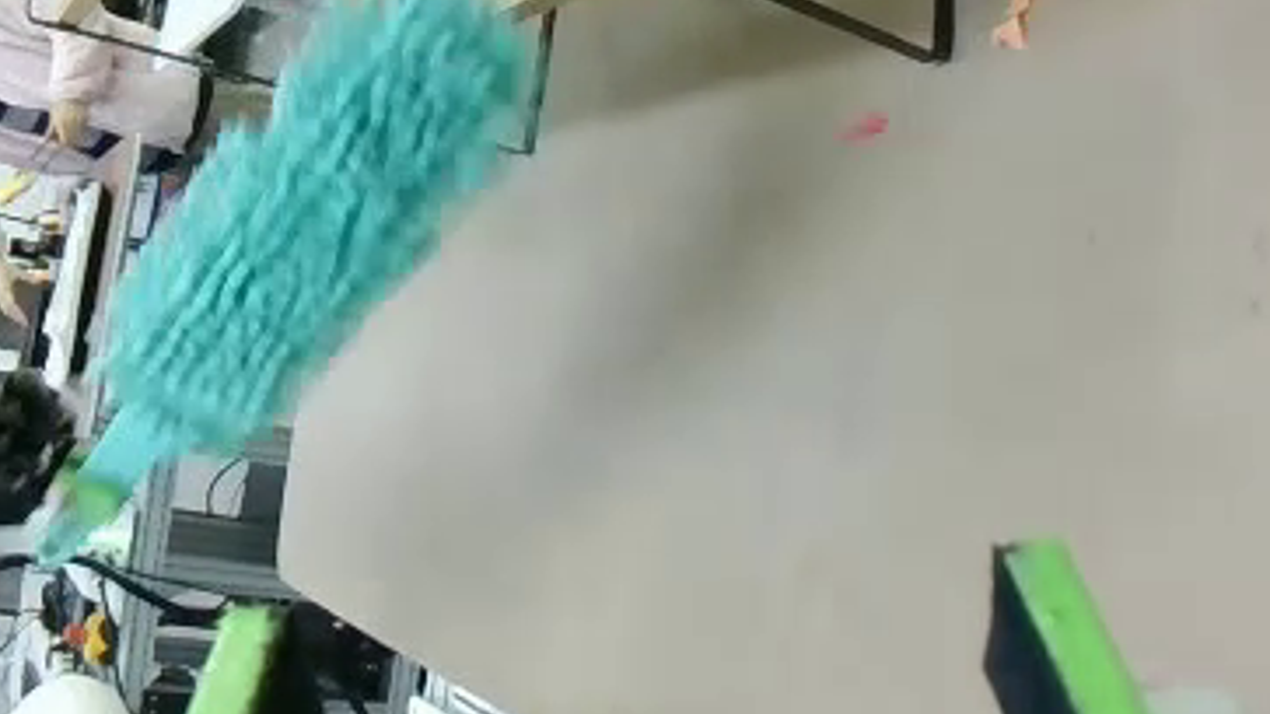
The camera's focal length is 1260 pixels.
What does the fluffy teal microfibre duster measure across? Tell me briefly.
Something like 10.2cm.
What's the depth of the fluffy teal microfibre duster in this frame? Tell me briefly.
Roughly 55.7cm from the viewpoint.
